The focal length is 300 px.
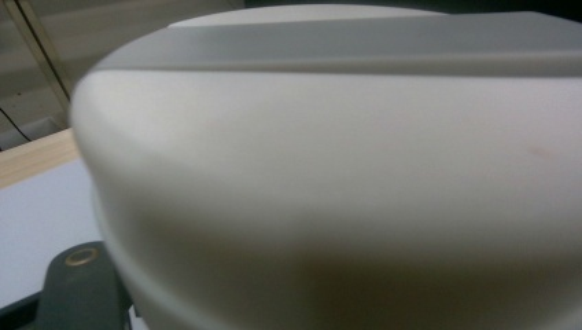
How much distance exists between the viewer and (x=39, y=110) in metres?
1.132

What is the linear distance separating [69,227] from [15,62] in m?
1.226

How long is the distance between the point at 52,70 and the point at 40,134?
0.255 meters

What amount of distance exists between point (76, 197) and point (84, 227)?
1.38 inches

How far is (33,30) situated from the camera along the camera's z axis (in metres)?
1.028

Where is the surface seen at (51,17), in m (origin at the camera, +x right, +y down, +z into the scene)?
(-0.851, -0.525, 1.050)

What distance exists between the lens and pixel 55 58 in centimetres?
110.5

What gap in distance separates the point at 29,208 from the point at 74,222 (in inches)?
1.59

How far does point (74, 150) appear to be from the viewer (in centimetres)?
29.9

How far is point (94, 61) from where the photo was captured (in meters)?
1.206

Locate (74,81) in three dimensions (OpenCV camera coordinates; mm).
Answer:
(-867, -334, 1183)

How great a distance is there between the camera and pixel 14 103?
3.492 ft

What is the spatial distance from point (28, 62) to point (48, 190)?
1187 mm

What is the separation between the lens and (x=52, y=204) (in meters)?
0.210

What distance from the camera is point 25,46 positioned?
102.8 centimetres

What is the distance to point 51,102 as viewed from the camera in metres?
1.154

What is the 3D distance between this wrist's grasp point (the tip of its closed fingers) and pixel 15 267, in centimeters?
18.7

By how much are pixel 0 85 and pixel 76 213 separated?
3.996ft

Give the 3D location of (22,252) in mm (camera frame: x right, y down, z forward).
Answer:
(-163, 53, 180)
